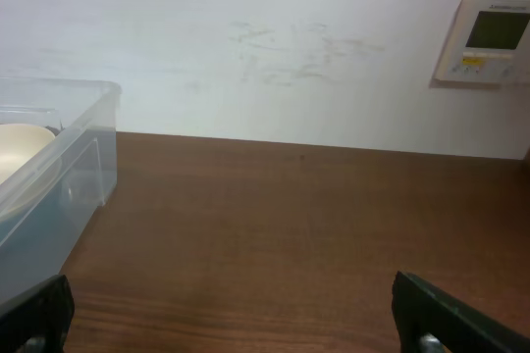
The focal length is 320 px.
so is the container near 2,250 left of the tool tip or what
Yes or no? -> yes
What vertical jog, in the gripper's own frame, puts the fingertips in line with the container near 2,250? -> 61 millimetres down.
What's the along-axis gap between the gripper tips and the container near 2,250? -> Approx. 96 millimetres.
